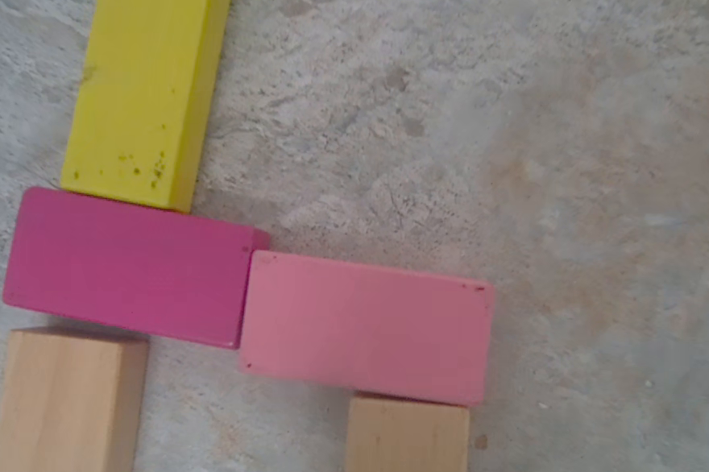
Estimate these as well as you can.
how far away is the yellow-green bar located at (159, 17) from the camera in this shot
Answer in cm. I'd say 14.1 centimeters.
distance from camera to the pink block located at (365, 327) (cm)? Roughly 13.5 centimeters.
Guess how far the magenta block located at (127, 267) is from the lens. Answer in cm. Depth: 13.8 centimeters.
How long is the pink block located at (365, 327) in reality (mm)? Looks like 61 millimeters.
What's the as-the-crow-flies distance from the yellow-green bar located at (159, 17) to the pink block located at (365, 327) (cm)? Approximately 9.2 centimeters.
